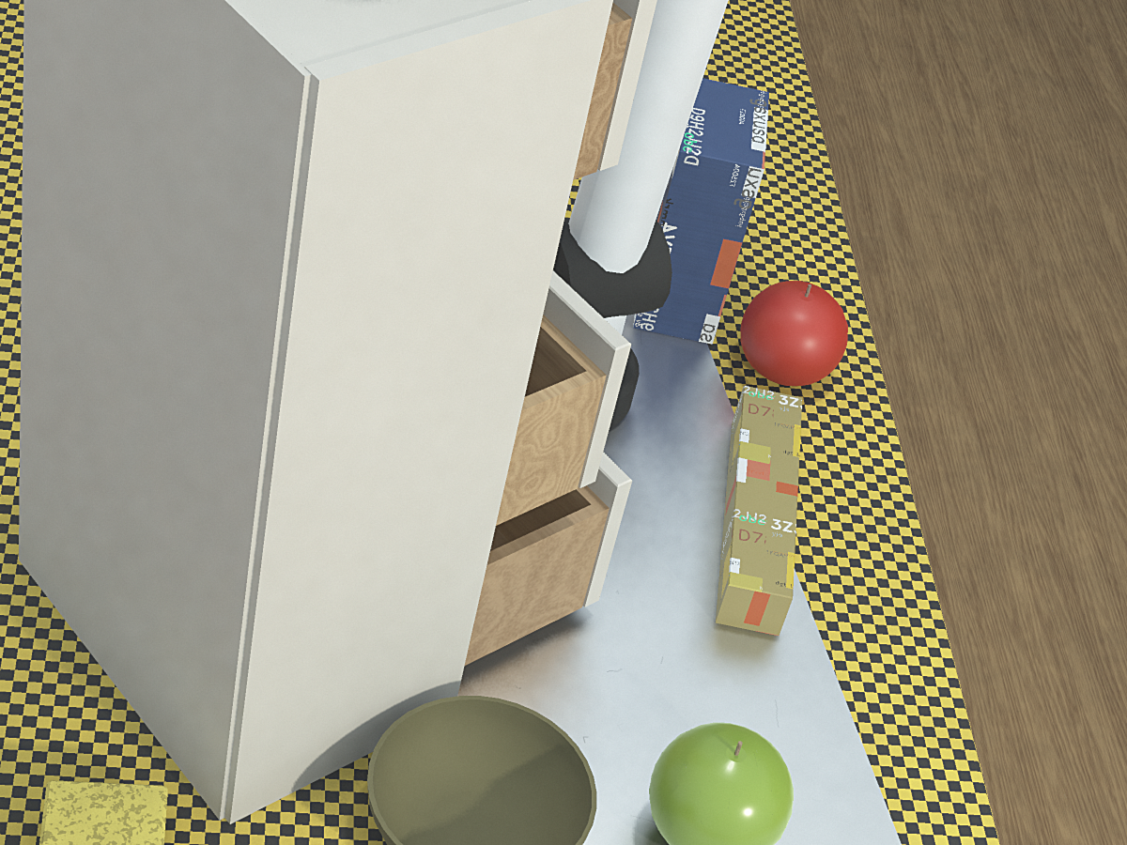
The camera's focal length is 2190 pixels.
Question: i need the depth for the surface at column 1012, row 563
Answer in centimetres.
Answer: 272 centimetres

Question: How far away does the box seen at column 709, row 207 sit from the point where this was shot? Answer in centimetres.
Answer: 155 centimetres

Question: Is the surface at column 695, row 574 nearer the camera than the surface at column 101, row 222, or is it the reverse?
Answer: The surface at column 101, row 222

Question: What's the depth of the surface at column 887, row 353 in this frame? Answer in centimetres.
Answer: 297 centimetres

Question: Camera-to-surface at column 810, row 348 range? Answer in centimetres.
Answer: 157 centimetres

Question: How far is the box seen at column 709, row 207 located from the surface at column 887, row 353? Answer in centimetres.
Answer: 146 centimetres

